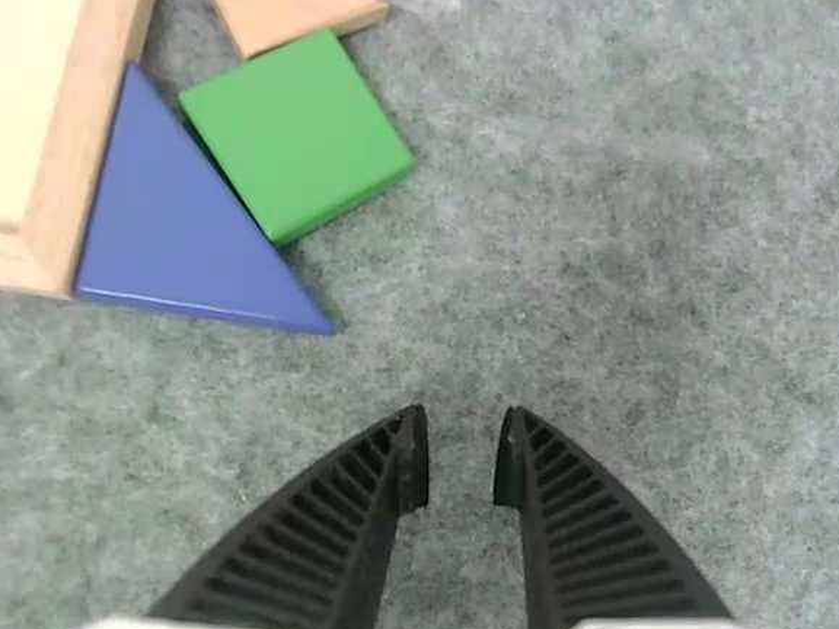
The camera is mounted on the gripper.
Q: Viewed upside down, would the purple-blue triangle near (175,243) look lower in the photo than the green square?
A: no
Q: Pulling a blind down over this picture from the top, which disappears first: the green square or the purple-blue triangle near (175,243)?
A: the green square
